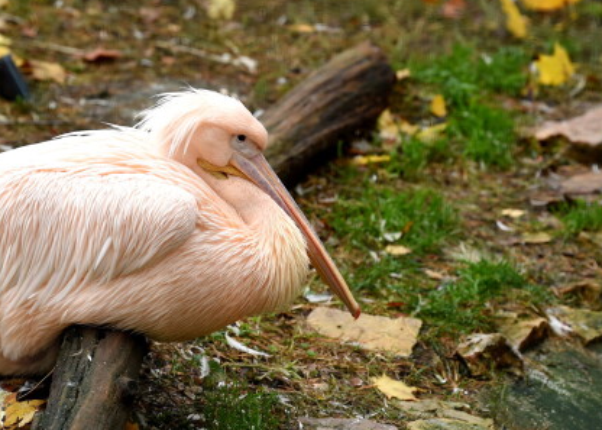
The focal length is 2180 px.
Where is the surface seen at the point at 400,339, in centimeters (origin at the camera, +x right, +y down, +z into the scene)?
(43, 54, 949)

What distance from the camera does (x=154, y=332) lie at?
7.63 metres

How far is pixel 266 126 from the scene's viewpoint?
11.4 m

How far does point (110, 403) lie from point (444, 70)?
7.51m

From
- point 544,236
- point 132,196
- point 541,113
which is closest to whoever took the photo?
point 132,196

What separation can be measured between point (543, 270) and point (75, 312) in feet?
13.1

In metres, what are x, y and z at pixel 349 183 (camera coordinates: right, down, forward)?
(0.27, -0.17, 11.96)

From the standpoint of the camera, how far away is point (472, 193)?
39.9ft

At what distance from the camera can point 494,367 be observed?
9.32m

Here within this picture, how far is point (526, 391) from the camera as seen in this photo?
9.16 meters

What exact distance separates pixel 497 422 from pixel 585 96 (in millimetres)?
5793

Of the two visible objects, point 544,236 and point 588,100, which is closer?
point 544,236

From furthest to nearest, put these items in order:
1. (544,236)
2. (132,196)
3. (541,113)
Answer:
(541,113) → (544,236) → (132,196)

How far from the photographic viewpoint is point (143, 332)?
7.64m

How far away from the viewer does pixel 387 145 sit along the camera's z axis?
12.7 meters

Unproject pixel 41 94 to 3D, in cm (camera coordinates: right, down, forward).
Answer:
(-152, -70, 1276)

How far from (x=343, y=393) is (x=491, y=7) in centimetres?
782

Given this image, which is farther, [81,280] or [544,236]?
[544,236]

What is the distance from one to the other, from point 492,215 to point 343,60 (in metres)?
1.36

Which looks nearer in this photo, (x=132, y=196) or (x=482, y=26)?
(x=132, y=196)

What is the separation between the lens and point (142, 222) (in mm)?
7282

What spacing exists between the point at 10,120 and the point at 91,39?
2363mm

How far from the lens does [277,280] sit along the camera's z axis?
7754 mm
